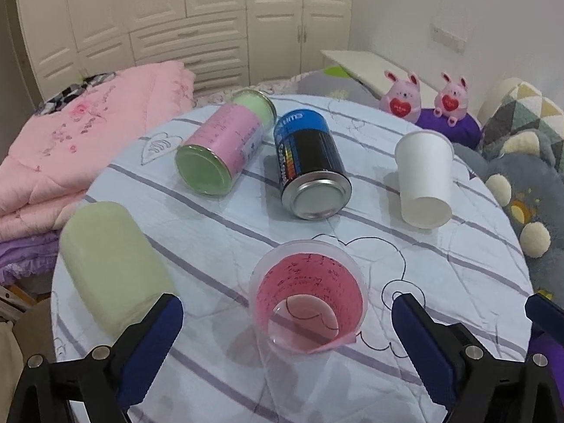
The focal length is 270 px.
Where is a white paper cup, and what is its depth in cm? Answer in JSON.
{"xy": [422, 153], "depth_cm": 24.0}
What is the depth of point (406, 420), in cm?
13.9
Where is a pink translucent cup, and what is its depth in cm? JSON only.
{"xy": [307, 294], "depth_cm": 20.8}
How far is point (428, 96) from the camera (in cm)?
107.1
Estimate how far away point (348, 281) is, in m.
0.155
